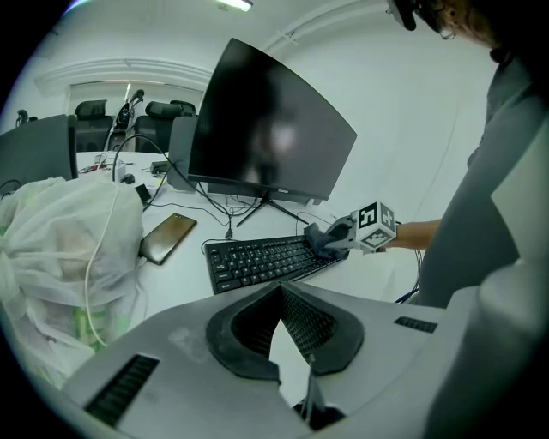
Range to the curved monitor located at x=265, y=129 (millimeters)? Answer in JSON.
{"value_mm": 308}
Out of the surface at x=337, y=147 and the surface at x=190, y=255, which is closer in? Answer in JSON.
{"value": "surface at x=190, y=255"}
Give the range difference of the surface at x=315, y=140 relative to the surface at x=198, y=282. Use millimeters. Answer in JSON.
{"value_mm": 206}
Who's closer to the camera, the surface at x=292, y=323 or the surface at x=382, y=144? Answer in JSON.
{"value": "surface at x=292, y=323"}
What depth does the camera see the surface at x=346, y=202 at (millimeters)? Answer in JSON.
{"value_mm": 919}
